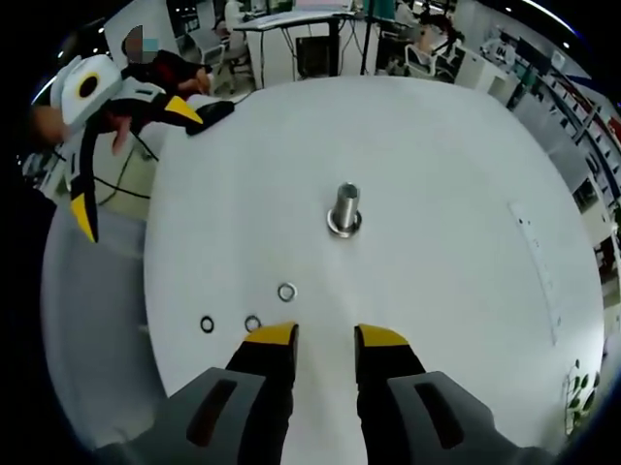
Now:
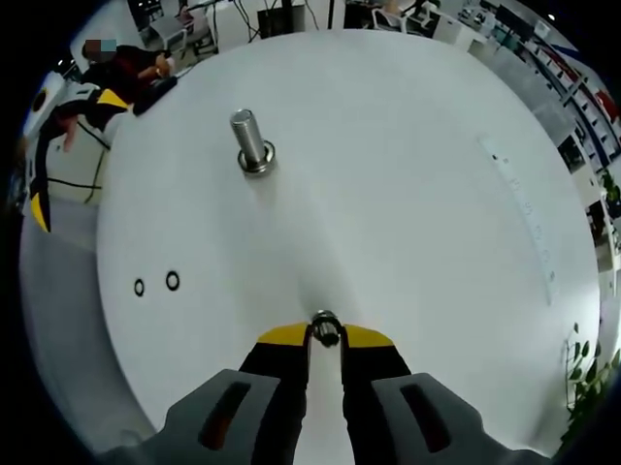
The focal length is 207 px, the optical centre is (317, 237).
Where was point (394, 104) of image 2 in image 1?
[447, 172]
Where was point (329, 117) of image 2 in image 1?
[398, 185]
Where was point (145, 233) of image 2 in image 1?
[215, 272]
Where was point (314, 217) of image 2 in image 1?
[390, 280]
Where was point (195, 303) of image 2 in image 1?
hidden
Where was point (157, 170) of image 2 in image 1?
[227, 207]
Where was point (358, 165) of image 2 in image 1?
[422, 235]
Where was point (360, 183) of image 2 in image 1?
[424, 252]
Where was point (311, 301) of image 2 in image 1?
hidden
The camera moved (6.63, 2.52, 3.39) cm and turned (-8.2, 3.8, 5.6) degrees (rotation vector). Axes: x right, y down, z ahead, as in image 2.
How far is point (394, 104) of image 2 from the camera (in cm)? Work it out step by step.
Match in image 1: (447, 172)
Lens distortion: too large to triangulate
Depth by eye ~ 22.3 cm
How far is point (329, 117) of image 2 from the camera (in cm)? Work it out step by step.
Match in image 1: (398, 185)
Lens distortion: too large to triangulate
Depth by eye ~ 20.9 cm
